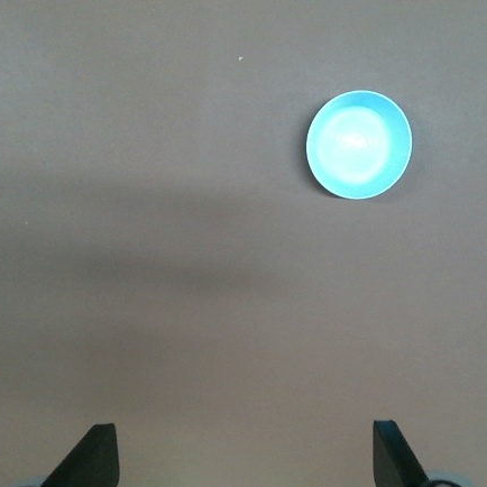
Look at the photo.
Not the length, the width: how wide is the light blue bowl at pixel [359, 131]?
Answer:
roughly 12.1 centimetres
